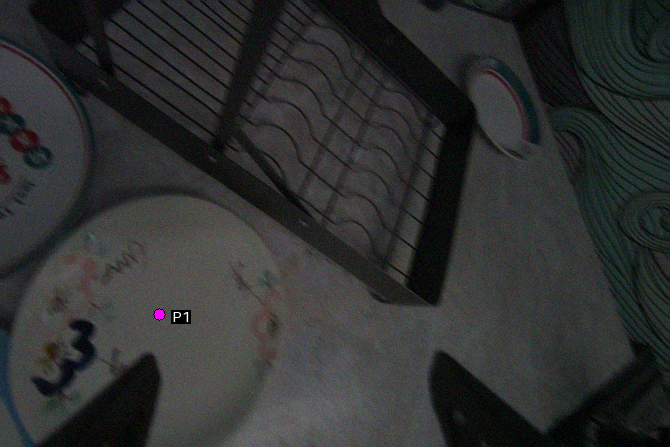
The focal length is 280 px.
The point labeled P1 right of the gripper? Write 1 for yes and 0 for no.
0
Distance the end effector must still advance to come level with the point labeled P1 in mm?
Roughly 117 millimetres.
